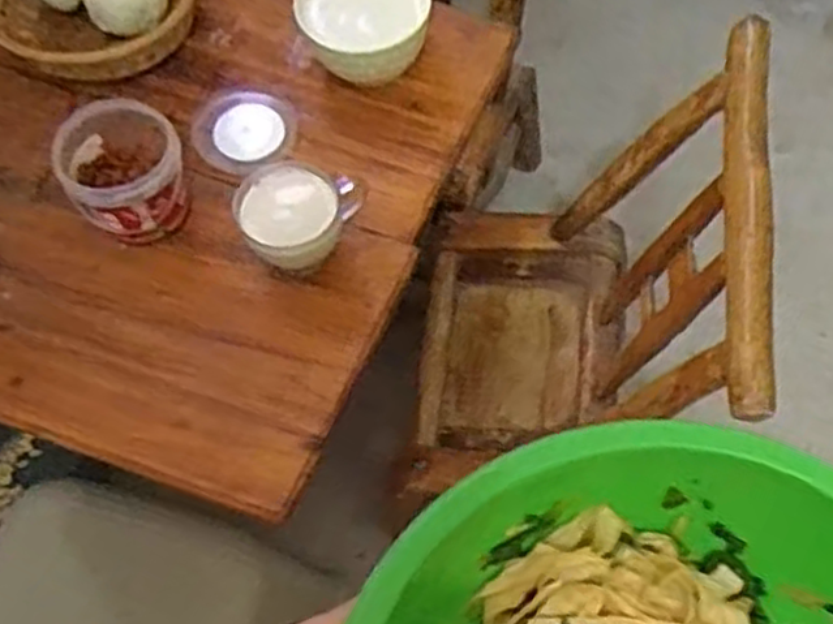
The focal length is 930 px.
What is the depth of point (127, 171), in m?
0.91
